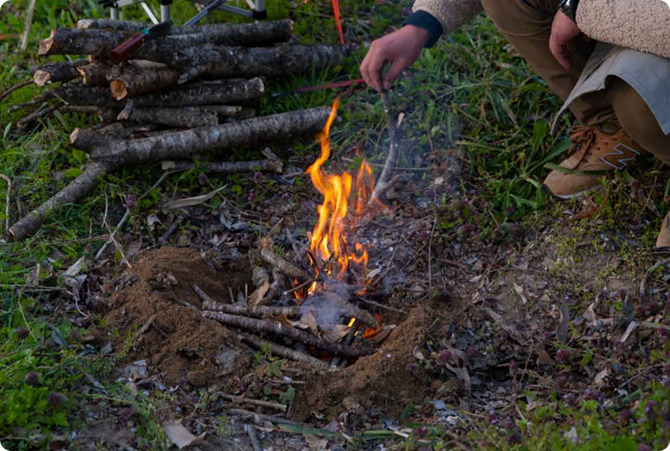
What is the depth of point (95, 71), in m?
4.488
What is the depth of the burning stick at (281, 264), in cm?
378.5
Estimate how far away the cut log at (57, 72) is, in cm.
457.0
